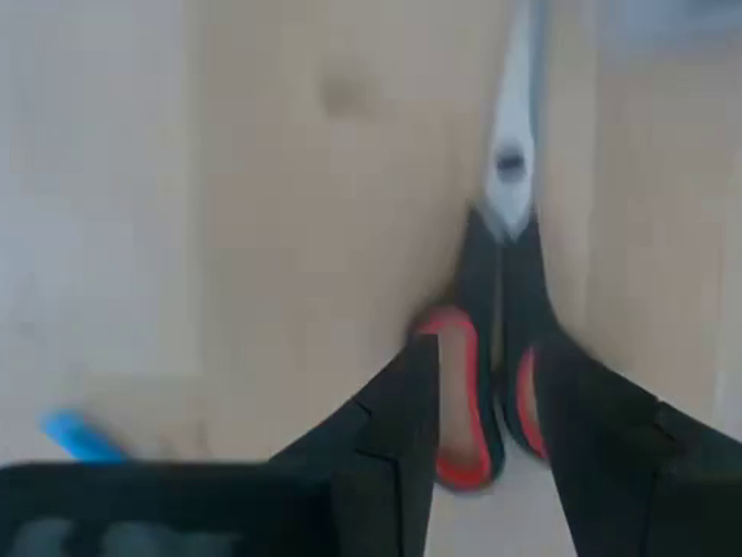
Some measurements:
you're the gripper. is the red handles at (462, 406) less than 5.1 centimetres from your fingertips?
No.
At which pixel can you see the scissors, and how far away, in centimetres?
(489, 333), 17.7 centimetres
